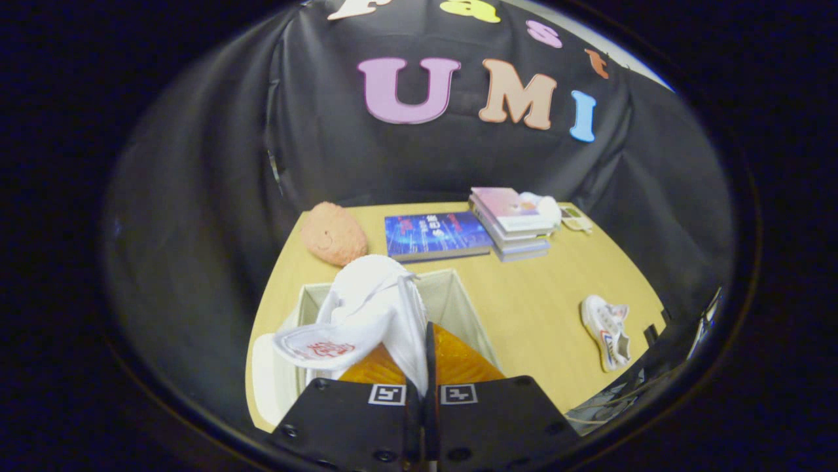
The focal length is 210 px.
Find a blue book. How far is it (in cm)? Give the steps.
Location: (440, 235)
Endpoints: (386, 239), (487, 233)
Size in pixels = √((487 − 386)² + (239 − 233)²) = 101 px
True size ≈ 26.1 cm
Depth = focal length × true size / size in pixels = 210 × 26.1 / 101 = 54.3 cm
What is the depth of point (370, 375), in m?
0.08
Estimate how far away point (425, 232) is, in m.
0.54
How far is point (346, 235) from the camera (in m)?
0.45
